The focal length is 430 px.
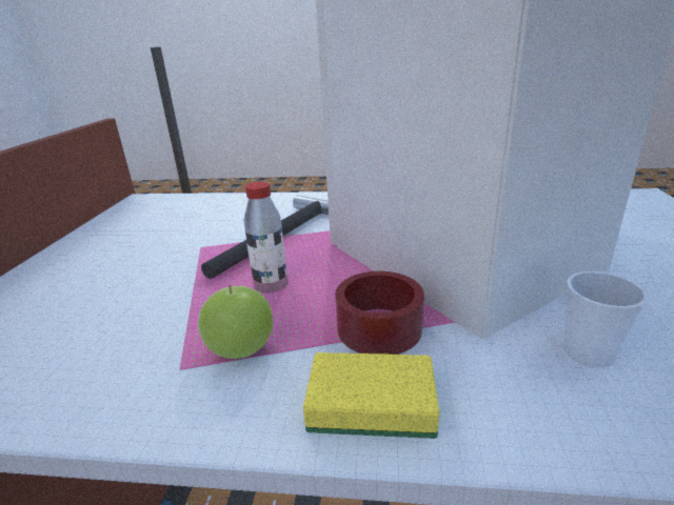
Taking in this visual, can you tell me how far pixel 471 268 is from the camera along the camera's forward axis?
44.9cm

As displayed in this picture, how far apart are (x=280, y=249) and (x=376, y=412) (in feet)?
0.877

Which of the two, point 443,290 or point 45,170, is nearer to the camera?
point 443,290

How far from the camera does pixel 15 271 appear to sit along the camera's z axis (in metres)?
0.664

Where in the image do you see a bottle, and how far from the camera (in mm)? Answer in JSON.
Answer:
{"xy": [264, 239], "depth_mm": 536}

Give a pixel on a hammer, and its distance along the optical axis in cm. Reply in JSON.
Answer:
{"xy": [288, 224], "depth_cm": 72.5}

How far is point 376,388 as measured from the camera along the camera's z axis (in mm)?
370

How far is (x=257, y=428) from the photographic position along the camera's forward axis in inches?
14.74

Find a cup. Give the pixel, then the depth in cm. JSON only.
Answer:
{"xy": [599, 322], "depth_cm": 39.2}

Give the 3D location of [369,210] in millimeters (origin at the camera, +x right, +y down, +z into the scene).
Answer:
(43, -56, 577)

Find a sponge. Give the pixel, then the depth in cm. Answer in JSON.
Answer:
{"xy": [372, 396], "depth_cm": 36.3}

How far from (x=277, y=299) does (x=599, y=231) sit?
1.335 feet

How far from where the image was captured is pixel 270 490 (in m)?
0.349

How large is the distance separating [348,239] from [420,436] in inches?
13.45

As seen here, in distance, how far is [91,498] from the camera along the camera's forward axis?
855mm

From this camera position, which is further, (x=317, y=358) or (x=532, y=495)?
(x=317, y=358)

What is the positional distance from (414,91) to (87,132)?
692mm

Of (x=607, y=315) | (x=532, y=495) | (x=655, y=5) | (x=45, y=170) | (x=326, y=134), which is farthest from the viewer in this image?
(x=45, y=170)

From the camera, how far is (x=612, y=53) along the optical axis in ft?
1.332

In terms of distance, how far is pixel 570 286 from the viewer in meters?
0.411

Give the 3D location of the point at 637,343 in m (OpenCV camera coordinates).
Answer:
(0.313, 0.095, 0.449)
